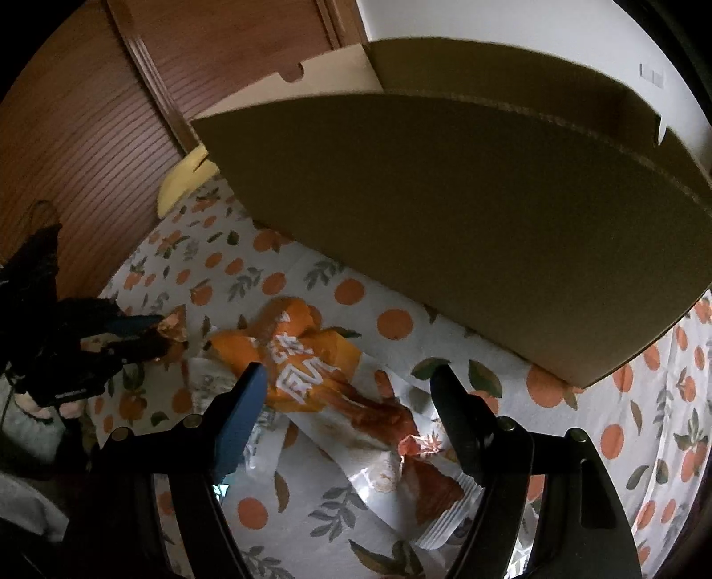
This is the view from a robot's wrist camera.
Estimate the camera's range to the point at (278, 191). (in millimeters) 165
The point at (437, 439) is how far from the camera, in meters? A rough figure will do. 0.12
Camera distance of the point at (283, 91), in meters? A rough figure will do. 0.21
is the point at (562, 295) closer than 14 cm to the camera Yes
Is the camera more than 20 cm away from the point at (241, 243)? Yes
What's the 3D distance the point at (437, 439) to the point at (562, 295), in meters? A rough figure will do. 0.09
